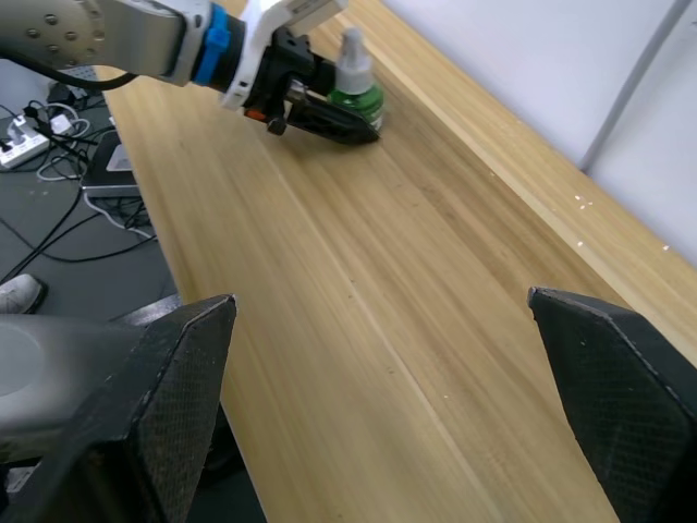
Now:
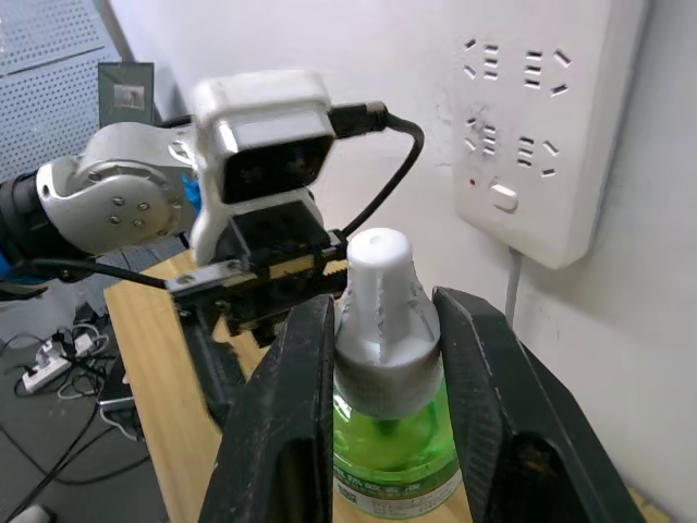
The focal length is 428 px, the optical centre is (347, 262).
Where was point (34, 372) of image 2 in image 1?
[8, 147]
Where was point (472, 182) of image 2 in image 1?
out of view
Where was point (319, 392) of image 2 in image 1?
on the gripper
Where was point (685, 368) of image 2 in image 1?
out of view
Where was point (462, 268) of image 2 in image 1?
out of view
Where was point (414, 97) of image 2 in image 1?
out of view
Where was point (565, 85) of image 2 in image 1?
out of view
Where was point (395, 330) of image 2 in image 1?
moved
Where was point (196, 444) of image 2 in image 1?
[200, 194]
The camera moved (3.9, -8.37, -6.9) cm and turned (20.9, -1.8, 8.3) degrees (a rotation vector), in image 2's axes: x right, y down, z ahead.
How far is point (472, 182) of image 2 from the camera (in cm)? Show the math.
In image 1: out of view, so can't triangulate
Depth ≈ 26.2 cm
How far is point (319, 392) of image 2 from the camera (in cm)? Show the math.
In image 1: it moves with the camera, so can't triangulate
Depth ≈ 6.6 cm
